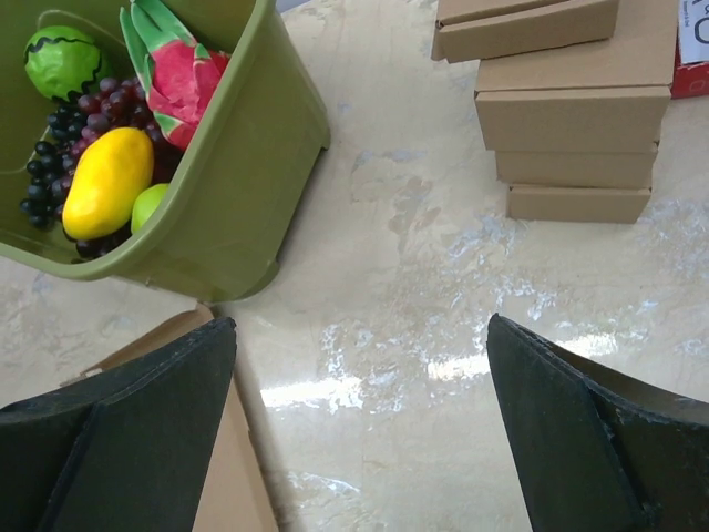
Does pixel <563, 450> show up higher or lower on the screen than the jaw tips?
lower
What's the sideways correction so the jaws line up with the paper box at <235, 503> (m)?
0.107 m to the left
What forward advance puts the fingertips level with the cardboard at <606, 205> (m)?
0.153 m
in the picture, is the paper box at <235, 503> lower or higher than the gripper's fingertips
lower
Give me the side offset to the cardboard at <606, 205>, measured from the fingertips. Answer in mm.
175 mm to the right
